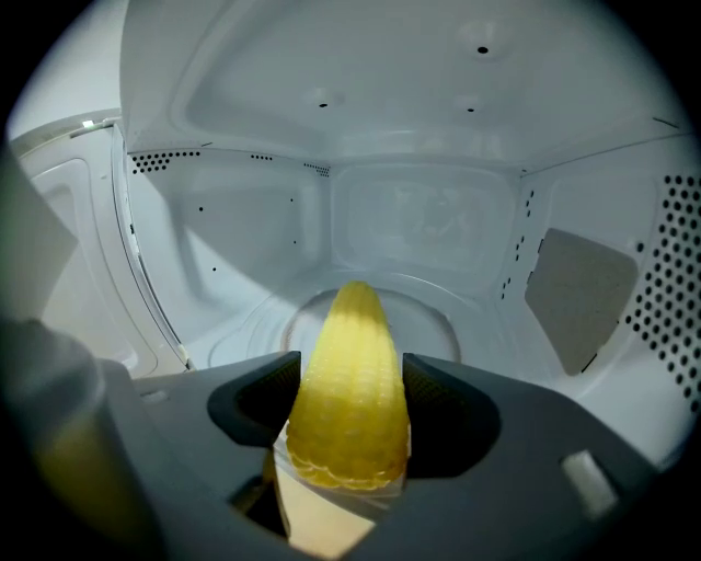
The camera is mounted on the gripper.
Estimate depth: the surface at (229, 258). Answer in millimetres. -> Relative to the camera, the surface at (229, 258) sits at a depth of 167mm.
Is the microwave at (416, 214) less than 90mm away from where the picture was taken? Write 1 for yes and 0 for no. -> 0
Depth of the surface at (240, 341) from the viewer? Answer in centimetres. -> The distance between the lens and the surface at (240, 341) is 13.5cm.
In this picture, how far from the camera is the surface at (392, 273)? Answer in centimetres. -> The distance from the camera to the surface at (392, 273) is 25.7cm.
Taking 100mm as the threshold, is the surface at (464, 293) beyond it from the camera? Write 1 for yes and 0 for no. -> 1
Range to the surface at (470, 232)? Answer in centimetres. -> The surface at (470, 232) lies at roughly 18.8cm from the camera.
